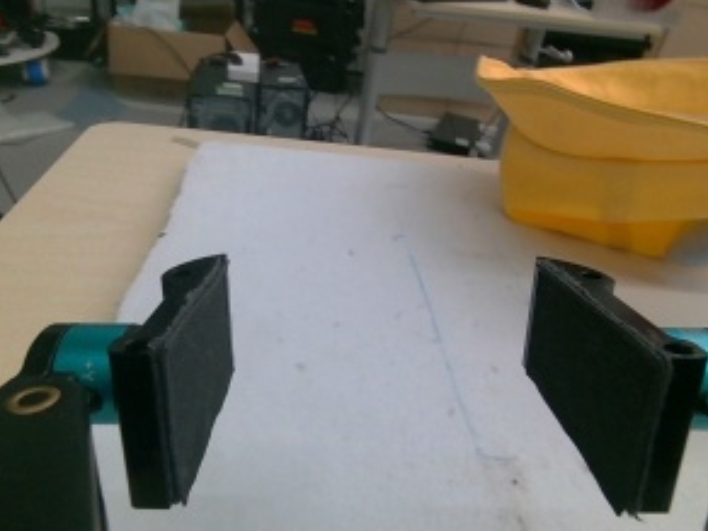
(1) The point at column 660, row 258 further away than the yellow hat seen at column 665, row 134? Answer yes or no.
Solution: Yes
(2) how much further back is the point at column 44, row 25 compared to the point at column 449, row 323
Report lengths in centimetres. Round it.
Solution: I'd say 222 cm.
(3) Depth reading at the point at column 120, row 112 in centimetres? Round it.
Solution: Estimated at 211 cm.
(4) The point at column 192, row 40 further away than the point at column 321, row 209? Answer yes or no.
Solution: Yes
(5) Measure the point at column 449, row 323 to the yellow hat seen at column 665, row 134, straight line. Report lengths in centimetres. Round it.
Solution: It comes to 12 cm.
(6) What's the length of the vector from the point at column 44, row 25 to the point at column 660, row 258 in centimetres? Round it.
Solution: Estimated: 296 cm.
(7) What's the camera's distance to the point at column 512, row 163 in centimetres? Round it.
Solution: 31 cm.
